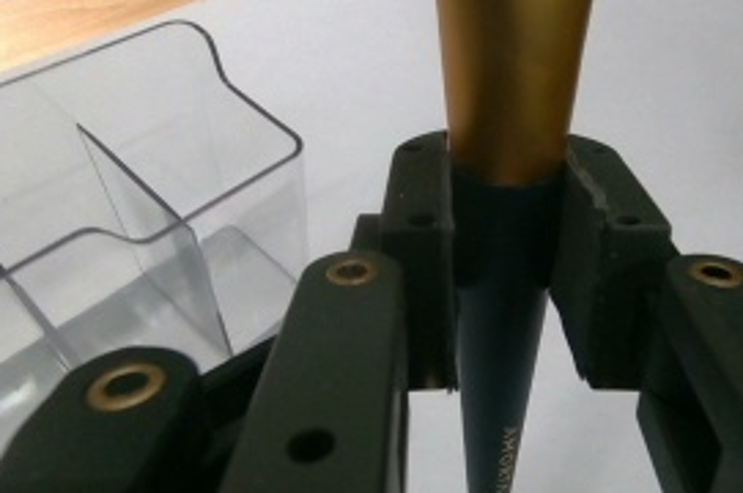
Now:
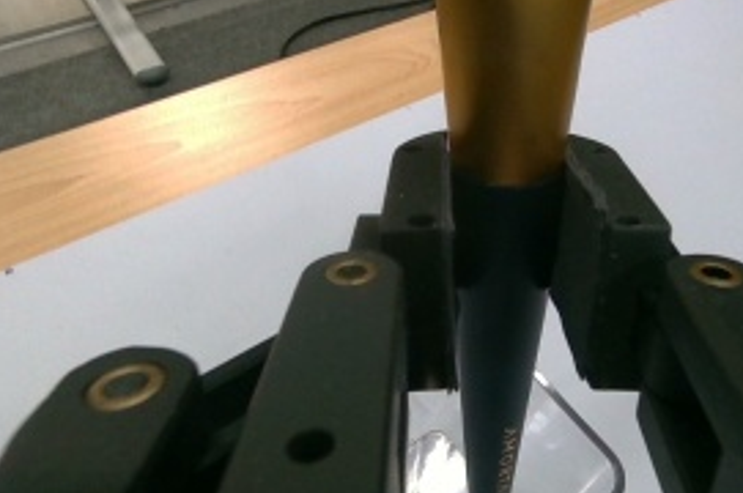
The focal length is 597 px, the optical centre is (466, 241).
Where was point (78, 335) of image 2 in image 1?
out of view
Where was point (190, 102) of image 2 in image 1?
out of view
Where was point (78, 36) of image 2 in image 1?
out of view
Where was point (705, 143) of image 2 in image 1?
hidden
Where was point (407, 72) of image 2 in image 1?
out of view
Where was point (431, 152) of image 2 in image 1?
on the gripper
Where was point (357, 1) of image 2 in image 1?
out of view
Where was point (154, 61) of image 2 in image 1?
out of view
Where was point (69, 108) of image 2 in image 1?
out of view
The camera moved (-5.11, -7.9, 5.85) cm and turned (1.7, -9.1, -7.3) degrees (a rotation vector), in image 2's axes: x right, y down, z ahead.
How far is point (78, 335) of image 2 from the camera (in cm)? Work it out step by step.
Same point in image 1: out of view, so can't triangulate
Depth by eye ≈ 22.8 cm
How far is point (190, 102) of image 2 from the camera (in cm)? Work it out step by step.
Same point in image 1: out of view, so can't triangulate
Depth by eye ≈ 34.8 cm
